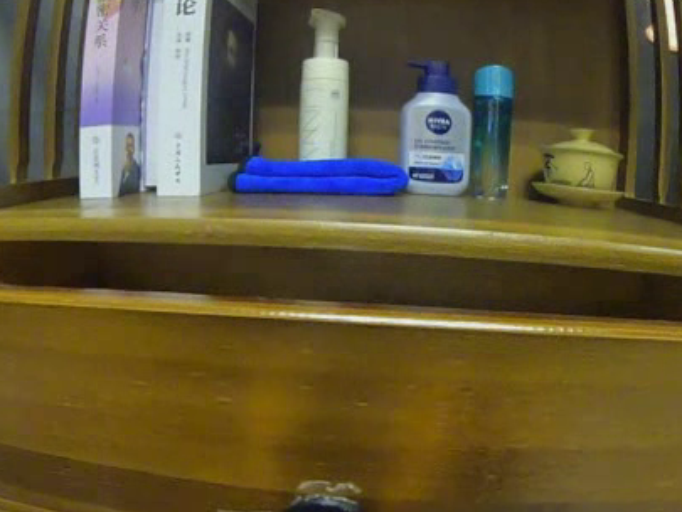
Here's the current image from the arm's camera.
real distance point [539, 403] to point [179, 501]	4in.
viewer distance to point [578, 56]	21in.
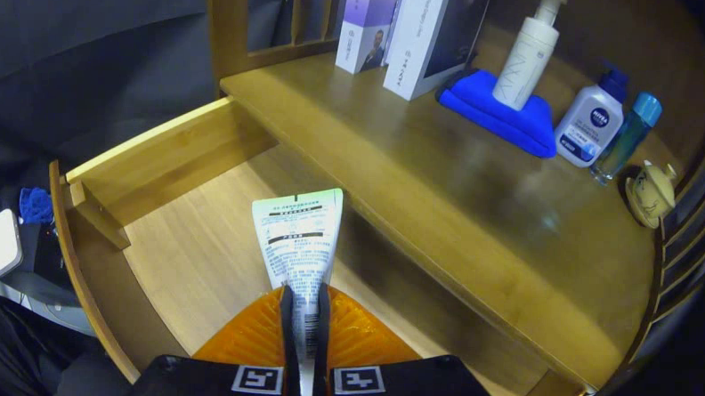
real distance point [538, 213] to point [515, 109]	6in.
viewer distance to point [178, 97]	27in.
